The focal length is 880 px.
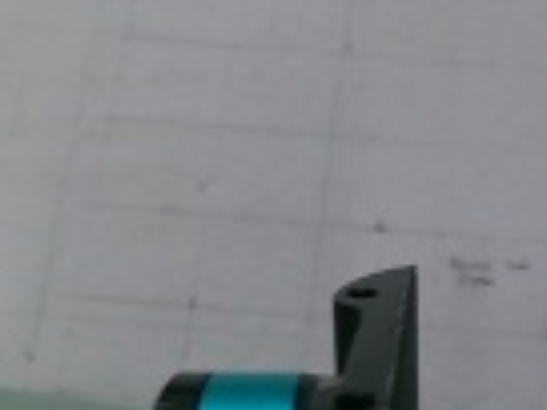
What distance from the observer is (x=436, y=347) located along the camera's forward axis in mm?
169

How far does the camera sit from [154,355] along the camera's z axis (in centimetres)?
17.8

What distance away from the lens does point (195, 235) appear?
18.6cm

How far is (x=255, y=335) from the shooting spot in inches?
6.92

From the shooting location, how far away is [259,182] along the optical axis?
0.188 metres

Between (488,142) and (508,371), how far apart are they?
49mm

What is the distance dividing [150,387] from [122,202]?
1.56 inches

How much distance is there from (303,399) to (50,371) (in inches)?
4.22

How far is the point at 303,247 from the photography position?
0.594ft

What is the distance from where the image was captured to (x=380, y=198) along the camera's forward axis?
0.182 metres

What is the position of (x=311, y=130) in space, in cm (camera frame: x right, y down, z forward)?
(0.9, -1.6, 19.0)

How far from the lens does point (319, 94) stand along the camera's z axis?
19.3 centimetres

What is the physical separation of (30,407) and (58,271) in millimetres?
35

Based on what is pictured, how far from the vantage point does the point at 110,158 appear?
7.68 inches

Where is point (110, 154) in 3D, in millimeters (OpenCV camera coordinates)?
(-33, -10, 195)

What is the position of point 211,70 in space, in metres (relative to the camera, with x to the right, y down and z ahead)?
(-0.012, -0.029, 0.199)
